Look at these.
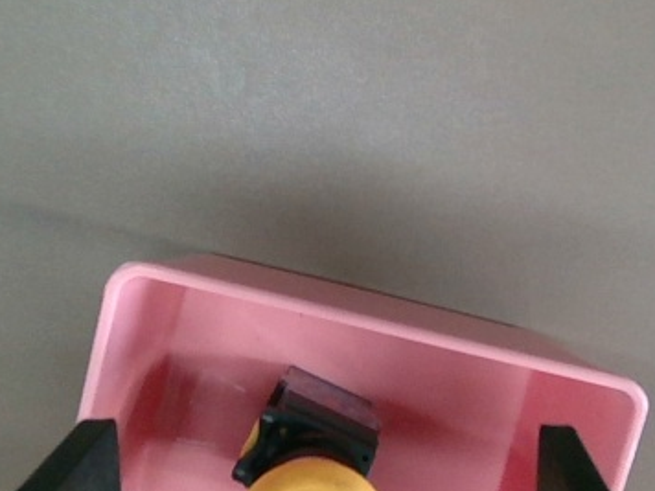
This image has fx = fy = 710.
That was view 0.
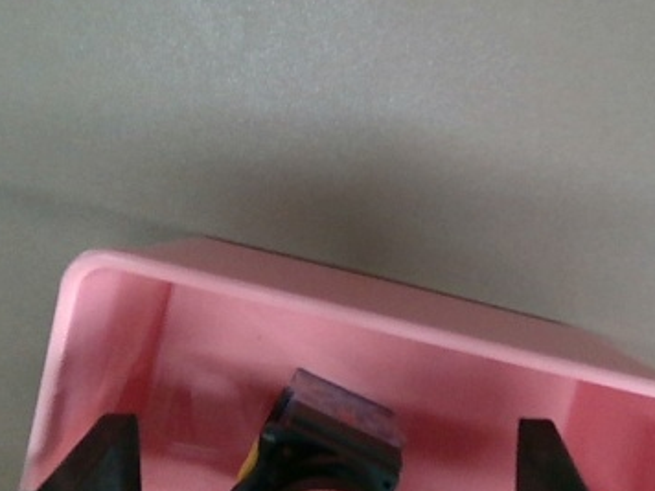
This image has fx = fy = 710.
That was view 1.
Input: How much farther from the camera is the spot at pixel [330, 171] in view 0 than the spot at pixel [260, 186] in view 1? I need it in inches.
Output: 1.5
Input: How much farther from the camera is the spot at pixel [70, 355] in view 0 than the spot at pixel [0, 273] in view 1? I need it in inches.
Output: 1.6
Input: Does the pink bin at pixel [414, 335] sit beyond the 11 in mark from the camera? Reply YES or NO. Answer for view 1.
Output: NO
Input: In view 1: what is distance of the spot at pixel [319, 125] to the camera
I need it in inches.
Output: 8.1
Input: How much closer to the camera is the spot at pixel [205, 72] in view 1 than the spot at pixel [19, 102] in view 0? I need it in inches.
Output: 1.6
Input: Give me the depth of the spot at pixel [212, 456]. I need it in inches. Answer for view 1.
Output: 8.8
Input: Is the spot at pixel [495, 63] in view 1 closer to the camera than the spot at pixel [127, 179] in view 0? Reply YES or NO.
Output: YES
